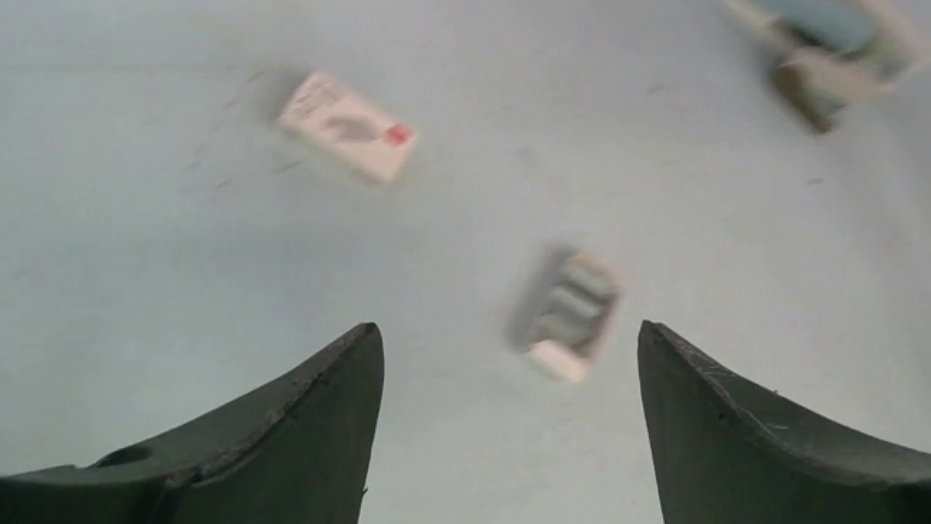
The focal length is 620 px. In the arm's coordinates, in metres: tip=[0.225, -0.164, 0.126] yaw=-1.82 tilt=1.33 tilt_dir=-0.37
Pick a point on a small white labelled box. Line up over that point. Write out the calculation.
Small white labelled box: pixel (328, 116)
Going straight down, the gripper lands at: (384, 421)
Error right in the image ≈ -0.040 m
Error up in the image ≈ 0.126 m
Image right, in the arm's axes = (cos(yaw), sin(yaw)) = (cos(-1.82), sin(-1.82)) = (-0.247, -0.969)
Image up, in the arm's axes = (-sin(yaw), cos(yaw)) = (0.969, -0.247)
Move = error right × image right + error up × image up = -0.040 × (-0.247, -0.969) + 0.126 × (0.969, -0.247) = (0.132, 0.008) m
Target = tip + move = (0.225, -0.164) + (0.132, 0.008) = (0.357, -0.156) m
Length of the move = √(0.132² + 0.008²) = 0.132 m
Lined up before moving (within 0.02 m)? 0.132 ≥ 0.02, so no
